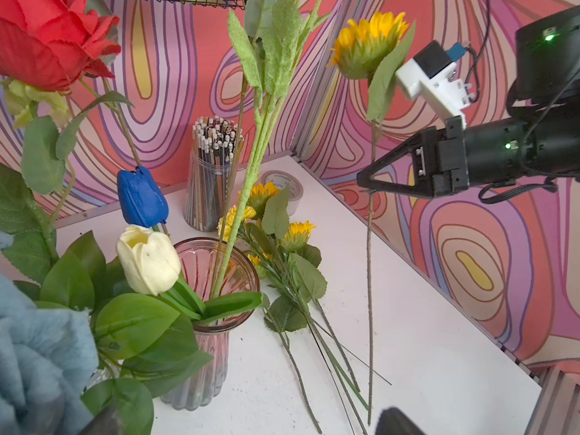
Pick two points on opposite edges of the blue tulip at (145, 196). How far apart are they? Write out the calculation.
Actual size ≈ 3.0 cm
Edge pixels: (120, 203), (162, 192)
Apparent size = √((162 − 120)² + (203 − 192)²) = 43 px
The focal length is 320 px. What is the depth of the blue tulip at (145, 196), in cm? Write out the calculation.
Depth = focal length × actual size / apparent size = 320 × 3.0 / 43 = 22.3 cm
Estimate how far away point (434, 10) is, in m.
0.580
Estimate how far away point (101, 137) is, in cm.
54.2
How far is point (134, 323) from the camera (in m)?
0.174
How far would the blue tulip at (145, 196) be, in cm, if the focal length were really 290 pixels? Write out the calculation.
Depth = focal length × actual size / apparent size = 290 × 3.0 / 43 = 20.2 cm
